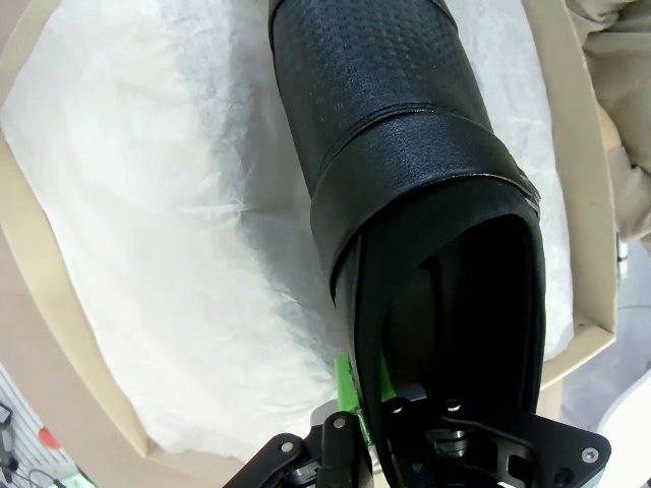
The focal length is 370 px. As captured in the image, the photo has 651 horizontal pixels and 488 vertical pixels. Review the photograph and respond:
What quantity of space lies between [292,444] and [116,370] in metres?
0.25

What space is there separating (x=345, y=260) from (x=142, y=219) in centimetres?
14.3

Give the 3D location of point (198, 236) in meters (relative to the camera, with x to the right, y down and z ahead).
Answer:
(-0.062, -0.007, 0.171)

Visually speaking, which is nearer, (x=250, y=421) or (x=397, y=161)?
(x=397, y=161)

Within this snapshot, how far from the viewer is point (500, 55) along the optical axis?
170 millimetres

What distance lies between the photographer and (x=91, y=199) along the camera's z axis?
0.683 feet

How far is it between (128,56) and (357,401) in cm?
18.5

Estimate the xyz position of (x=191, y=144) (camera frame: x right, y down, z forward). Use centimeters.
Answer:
(-6.0, -4.7, 15.2)

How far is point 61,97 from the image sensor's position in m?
0.19

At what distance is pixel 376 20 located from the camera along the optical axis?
0.10 m

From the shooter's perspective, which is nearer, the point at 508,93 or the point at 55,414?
the point at 508,93

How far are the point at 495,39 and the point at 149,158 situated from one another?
0.647ft

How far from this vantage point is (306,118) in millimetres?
116

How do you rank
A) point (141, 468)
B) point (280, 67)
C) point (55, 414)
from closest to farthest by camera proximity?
point (280, 67), point (55, 414), point (141, 468)

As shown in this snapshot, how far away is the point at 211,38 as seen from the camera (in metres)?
0.13

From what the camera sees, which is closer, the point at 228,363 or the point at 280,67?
the point at 280,67

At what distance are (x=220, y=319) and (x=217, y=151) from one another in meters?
0.09

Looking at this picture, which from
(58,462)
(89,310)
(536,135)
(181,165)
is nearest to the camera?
(181,165)

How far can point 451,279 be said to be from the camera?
0.420 ft

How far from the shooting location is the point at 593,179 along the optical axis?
0.19 m

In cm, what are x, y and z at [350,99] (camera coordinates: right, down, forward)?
(0.7, -4.5, 10.4)

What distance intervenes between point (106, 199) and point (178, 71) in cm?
10.6

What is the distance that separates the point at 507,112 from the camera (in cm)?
17.6
